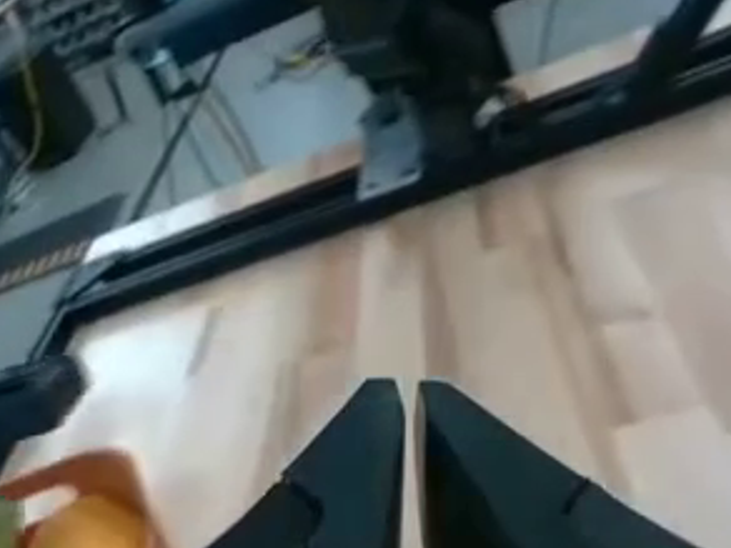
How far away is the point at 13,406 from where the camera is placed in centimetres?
31.7

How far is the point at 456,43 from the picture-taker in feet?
1.901

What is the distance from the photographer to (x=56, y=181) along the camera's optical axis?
4213mm

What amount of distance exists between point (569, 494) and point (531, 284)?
44.3 centimetres

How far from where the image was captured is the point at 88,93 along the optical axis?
457.2 centimetres

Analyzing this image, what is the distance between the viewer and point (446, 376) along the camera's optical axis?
468 mm

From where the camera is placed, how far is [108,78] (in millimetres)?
4558

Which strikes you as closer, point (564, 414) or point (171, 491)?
point (564, 414)

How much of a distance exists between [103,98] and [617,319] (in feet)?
15.013

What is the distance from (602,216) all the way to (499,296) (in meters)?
0.092

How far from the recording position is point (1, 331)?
2.927 meters

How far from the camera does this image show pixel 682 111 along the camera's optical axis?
603 millimetres

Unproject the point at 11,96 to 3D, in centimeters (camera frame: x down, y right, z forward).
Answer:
(-94.8, -189.4, 423.8)

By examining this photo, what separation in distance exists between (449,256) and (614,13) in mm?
529

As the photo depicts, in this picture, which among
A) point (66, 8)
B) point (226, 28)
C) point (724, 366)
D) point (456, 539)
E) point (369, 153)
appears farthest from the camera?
point (66, 8)

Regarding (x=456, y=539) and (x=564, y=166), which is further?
(x=564, y=166)

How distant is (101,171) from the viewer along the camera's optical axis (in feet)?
13.211

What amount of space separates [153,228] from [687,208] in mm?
532

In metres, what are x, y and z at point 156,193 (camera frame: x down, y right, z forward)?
(-0.339, -0.890, 3.407)

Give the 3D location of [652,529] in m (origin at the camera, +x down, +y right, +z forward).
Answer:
(0.021, 0.023, 0.067)

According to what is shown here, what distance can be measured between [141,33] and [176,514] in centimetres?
68.5

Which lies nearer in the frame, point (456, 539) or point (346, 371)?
point (456, 539)

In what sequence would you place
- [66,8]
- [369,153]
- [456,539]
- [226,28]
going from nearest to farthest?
[456,539] → [369,153] → [226,28] → [66,8]
